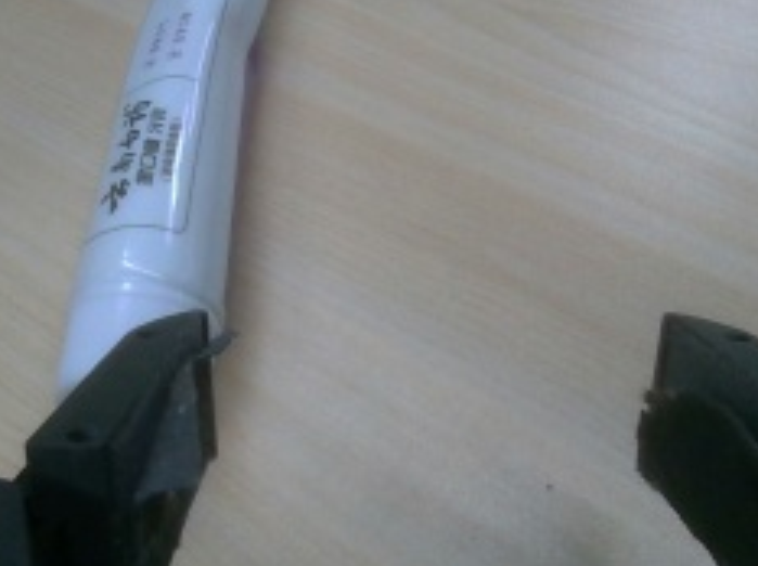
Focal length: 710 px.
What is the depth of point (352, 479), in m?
0.14
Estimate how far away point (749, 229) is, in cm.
16.3
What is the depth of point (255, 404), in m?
0.15
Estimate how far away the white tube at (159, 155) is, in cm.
15.0
